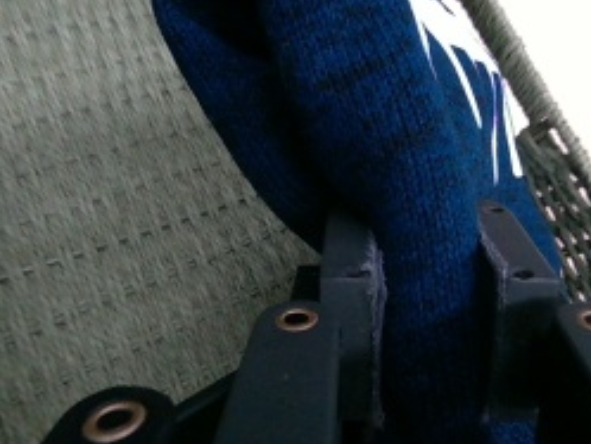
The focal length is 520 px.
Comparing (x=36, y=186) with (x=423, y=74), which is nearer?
(x=423, y=74)

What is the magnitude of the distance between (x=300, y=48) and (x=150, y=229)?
0.21 meters

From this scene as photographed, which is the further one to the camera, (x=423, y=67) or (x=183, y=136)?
(x=183, y=136)

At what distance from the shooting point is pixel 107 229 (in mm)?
274

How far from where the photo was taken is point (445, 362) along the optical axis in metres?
0.08

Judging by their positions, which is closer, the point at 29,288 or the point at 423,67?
the point at 423,67

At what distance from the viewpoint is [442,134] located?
83mm

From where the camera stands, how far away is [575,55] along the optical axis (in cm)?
37.9

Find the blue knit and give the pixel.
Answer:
(366, 122)

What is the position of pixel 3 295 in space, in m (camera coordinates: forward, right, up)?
(0.258, -0.132, -0.033)

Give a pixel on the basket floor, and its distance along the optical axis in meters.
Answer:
(20,172), 0.276 meters

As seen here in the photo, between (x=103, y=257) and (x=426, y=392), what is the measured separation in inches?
8.60

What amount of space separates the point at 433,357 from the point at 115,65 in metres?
0.27

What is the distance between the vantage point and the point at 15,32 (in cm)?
29.8

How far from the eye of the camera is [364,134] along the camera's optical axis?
0.08 metres

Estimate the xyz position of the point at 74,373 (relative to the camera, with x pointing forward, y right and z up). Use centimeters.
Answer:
(25.2, -9.8, -6.9)

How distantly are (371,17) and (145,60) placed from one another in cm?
24.9

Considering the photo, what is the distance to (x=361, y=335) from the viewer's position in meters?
0.08

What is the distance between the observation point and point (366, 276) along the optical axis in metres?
0.08
